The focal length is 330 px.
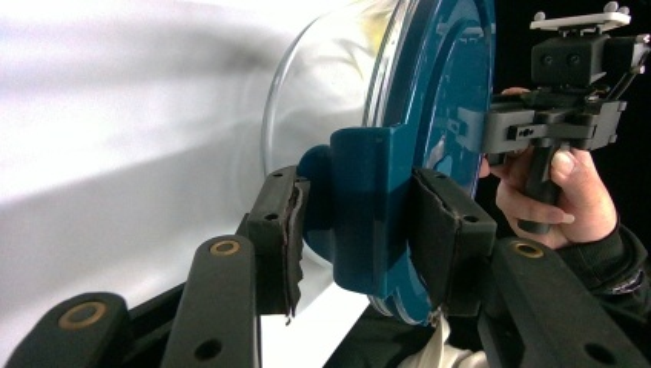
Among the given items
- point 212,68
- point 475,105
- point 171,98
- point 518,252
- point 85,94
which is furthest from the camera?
point 475,105

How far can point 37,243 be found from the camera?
105mm

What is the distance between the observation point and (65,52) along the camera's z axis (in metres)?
0.122

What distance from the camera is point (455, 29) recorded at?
12.8cm

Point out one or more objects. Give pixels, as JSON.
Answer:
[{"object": "teal lid", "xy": [444, 114]}]

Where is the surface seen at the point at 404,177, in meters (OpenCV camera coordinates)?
(0.023, -0.002, 0.098)

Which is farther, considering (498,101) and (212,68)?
(498,101)

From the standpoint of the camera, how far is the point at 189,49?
0.163 metres

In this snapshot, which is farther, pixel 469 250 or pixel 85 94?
pixel 85 94

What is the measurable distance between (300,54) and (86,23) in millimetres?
120

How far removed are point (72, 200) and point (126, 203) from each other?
0.67 inches

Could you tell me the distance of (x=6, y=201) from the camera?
4.01 inches

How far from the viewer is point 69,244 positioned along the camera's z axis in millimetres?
111

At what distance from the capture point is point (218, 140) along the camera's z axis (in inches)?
6.50

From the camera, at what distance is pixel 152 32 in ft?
0.492

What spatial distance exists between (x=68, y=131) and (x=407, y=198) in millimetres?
120

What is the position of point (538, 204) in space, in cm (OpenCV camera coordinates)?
(16.8, 1.6, 26.3)

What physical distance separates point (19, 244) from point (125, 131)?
0.171 feet
